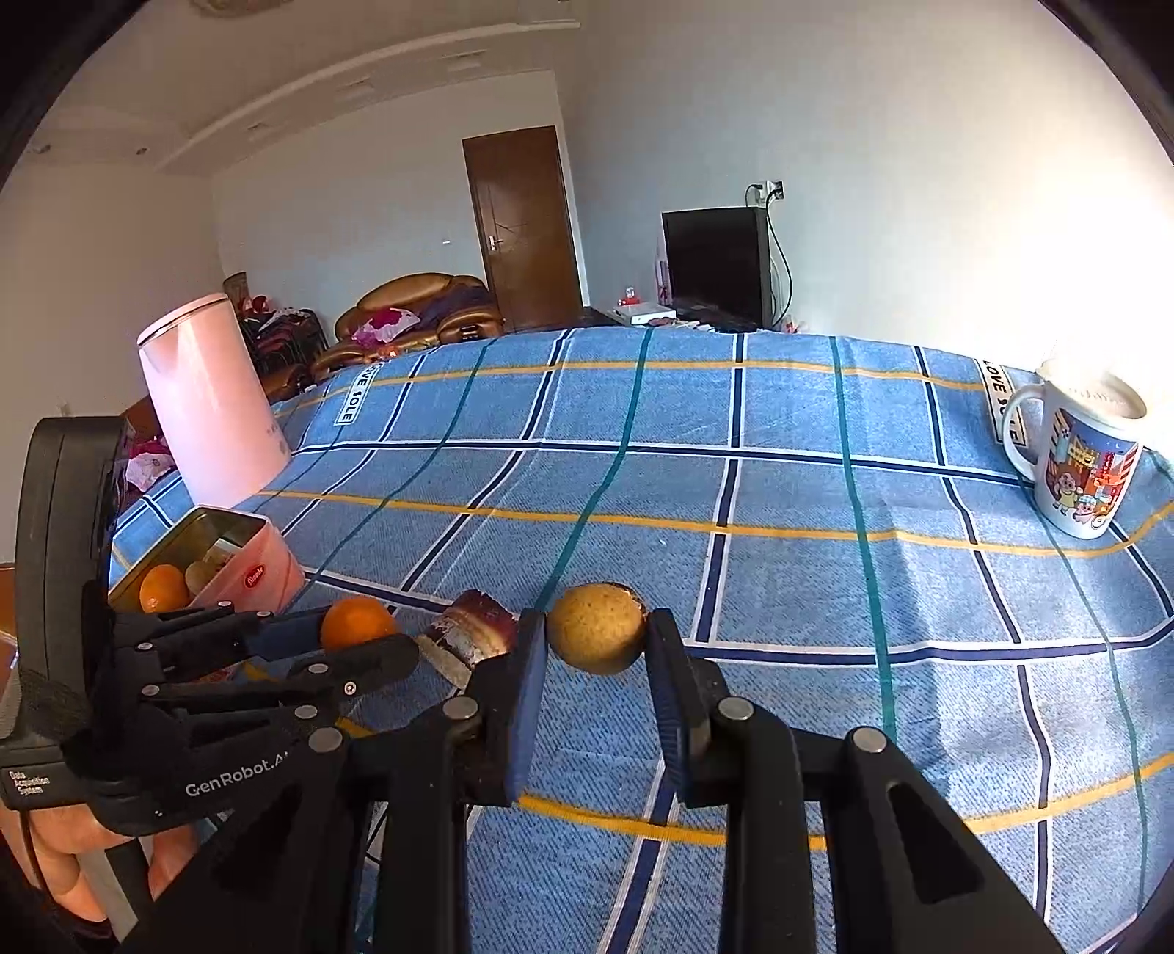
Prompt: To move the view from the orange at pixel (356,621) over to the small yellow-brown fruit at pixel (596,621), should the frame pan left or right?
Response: right

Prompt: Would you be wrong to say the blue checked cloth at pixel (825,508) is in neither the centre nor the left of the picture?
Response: no

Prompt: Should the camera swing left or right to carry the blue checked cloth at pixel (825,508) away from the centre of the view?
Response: left

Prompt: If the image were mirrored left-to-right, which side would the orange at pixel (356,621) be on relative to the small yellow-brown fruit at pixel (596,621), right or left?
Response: right

